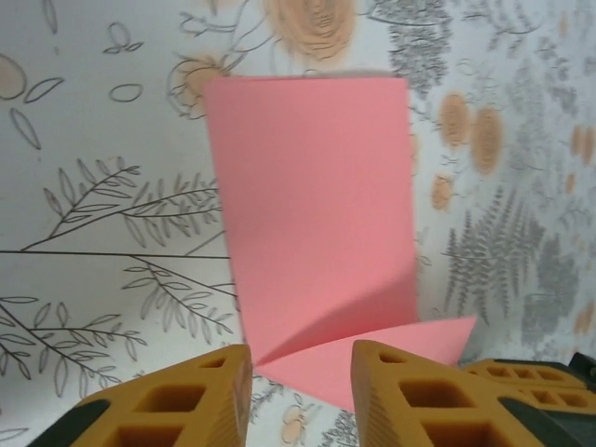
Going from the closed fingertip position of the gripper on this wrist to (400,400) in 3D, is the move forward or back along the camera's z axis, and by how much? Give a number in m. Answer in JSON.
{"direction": "back", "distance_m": 0.030}

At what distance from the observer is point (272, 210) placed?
0.129m

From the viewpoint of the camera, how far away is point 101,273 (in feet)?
0.318

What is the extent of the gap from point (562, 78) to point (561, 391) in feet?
0.812

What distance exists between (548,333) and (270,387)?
0.335 metres

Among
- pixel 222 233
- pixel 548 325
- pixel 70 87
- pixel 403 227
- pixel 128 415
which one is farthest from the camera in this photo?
pixel 548 325

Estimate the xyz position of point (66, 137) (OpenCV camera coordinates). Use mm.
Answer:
(-55, -21, 88)

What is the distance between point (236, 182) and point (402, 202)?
91mm

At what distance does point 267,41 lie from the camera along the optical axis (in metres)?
0.119

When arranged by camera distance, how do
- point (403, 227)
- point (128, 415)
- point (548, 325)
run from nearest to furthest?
point (128, 415), point (403, 227), point (548, 325)

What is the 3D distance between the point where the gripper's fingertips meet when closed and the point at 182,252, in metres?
0.047

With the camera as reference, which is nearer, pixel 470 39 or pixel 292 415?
pixel 292 415

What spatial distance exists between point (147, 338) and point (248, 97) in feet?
0.263

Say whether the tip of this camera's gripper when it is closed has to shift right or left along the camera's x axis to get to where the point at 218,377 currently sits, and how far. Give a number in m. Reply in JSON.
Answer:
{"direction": "left", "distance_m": 0.017}

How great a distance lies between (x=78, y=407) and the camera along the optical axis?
62mm

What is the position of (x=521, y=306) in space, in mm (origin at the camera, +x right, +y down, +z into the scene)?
(186, 68, 297)

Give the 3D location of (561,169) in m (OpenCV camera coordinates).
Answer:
(0.231, -0.046, 0.313)

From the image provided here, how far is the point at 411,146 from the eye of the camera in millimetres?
175

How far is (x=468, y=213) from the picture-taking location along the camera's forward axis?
22.0 centimetres

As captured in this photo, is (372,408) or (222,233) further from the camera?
(222,233)

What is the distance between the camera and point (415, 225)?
0.186 meters

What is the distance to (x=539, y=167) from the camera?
282 mm

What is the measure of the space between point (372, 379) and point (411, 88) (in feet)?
0.458

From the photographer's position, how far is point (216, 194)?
0.377ft

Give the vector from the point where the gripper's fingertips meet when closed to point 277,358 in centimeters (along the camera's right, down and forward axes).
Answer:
(-0.8, 1.7, 4.6)

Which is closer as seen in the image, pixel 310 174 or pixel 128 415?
pixel 128 415

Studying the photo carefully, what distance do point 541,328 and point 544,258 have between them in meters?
0.070
